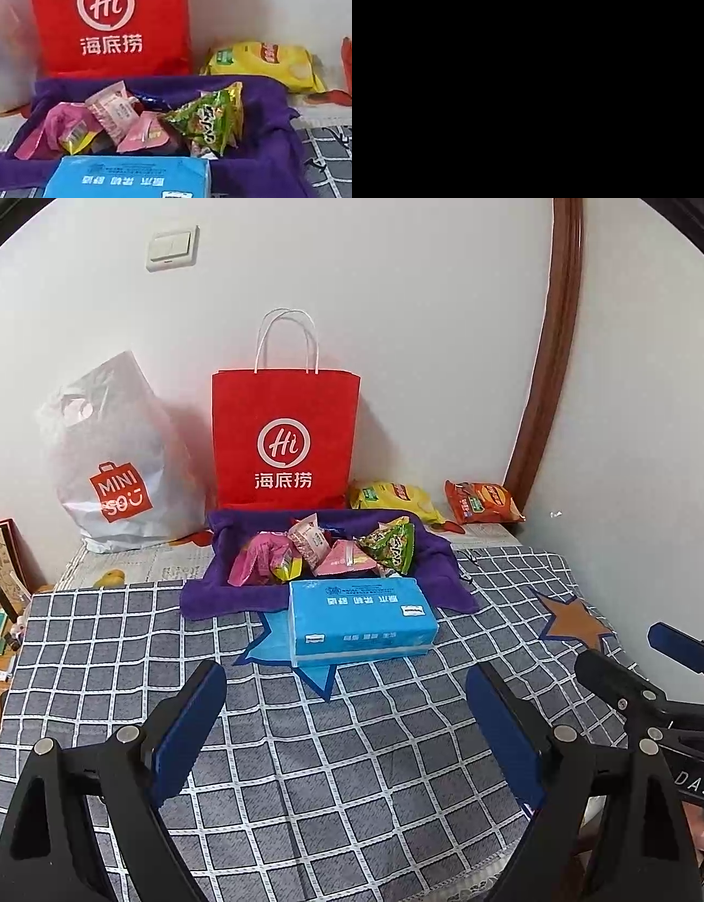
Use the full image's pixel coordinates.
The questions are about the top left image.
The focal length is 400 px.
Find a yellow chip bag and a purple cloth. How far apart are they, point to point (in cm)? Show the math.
Yellow chip bag: pixel (265, 60), depth ~ 61.2 cm
Purple cloth: pixel (265, 167), depth ~ 41.1 cm
Gap across the image ~ 16.3 cm
Depth gap = 61.2 - 41.1 = 20.1 cm
Distance = sqrt(gap across the image**2 + depth gap**2) = sqrt(16.3**2 + 20.1**2) = 25.9 cm
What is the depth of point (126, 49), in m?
0.565
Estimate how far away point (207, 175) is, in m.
0.375
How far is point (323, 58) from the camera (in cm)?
70.0
